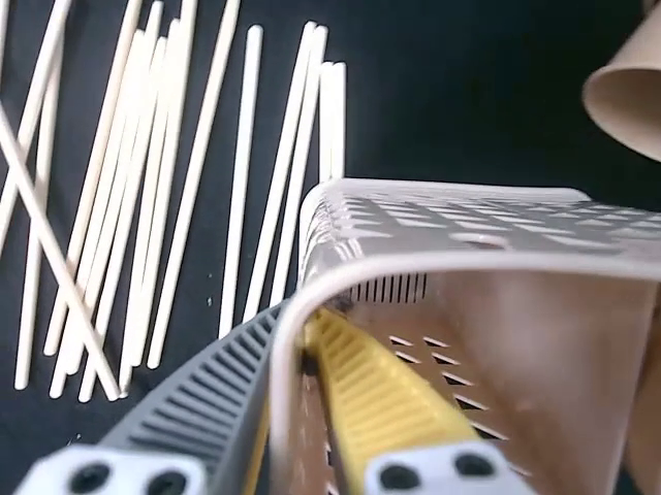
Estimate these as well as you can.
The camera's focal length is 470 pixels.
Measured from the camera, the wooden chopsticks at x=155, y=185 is 22.7 cm away.
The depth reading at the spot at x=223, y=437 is 8.2 cm.
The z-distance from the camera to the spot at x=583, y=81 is 21.4 cm.
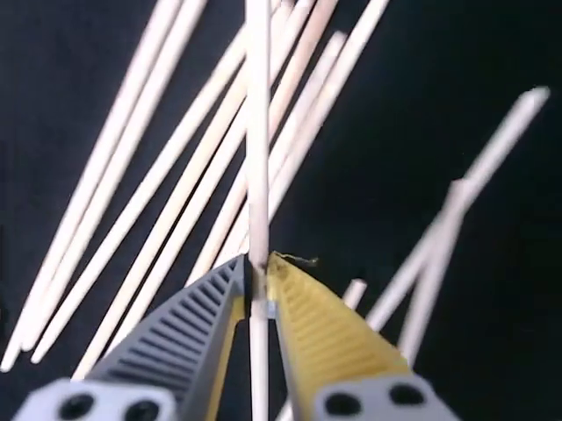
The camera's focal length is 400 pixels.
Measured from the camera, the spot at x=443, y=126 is 14.3 cm away.
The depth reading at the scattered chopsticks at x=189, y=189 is 15.1 cm.
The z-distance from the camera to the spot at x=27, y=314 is 17.3 cm.
